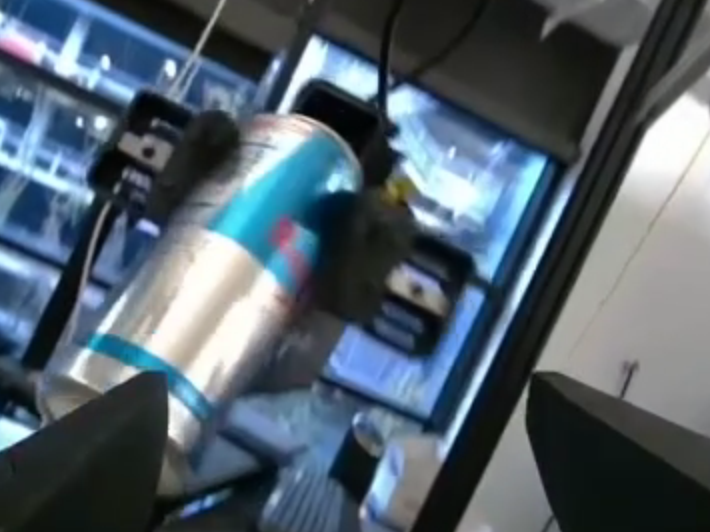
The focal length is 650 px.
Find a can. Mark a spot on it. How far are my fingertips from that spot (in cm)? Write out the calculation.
Where the fingertips would meet: pixel (346, 397), depth ~ 11.0 cm
Can: pixel (197, 317), depth ~ 18.5 cm
Forward = object depth - fingertip depth = 18.5 - 11.0 = 7.5 cm
Right of the fingertips ~ -3.6 cm
Down from the fingertips ~ -1.0 cm
Total distance = sqrt(forward**2 + right**2 + down**2) = sqrt(7.5**2 + (-3.6)**2 + (-1.0)**2) = 8.4 cm
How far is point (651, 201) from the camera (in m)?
3.48
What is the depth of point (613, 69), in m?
3.72
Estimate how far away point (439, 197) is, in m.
3.77
